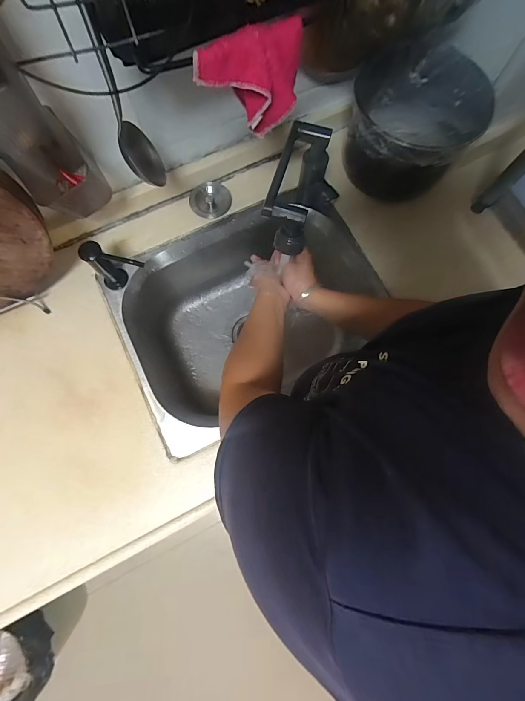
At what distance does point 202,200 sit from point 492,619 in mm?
711

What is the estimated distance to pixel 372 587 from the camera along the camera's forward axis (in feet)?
0.34

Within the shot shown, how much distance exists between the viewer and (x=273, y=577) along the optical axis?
17.4 centimetres

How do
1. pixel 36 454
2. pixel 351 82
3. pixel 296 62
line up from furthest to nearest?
pixel 351 82, pixel 36 454, pixel 296 62

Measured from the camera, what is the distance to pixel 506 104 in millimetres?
604

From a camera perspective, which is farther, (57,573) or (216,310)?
(216,310)

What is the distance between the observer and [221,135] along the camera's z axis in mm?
613

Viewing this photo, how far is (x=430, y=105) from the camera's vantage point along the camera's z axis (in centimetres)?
55.8

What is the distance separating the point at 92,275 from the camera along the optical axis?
622 mm

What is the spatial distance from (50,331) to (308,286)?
0.49 m

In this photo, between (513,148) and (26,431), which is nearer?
(26,431)

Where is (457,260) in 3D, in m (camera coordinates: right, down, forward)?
(0.439, -0.204, 0.726)

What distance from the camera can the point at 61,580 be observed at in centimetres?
51.3

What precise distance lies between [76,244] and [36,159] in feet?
0.56

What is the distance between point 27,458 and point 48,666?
411 millimetres

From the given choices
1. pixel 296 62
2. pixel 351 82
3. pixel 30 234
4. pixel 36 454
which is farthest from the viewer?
pixel 351 82

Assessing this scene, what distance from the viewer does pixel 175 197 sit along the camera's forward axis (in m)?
0.67

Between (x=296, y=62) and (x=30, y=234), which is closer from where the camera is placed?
(x=296, y=62)

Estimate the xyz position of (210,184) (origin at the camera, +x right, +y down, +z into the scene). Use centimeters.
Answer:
(-10.8, -34.4, 66.1)

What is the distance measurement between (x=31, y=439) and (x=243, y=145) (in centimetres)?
68.4

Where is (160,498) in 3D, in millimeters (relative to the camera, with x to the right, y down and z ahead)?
(-170, 246, 546)

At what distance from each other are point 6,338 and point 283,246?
541 mm

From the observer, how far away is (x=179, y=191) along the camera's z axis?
66.0 centimetres
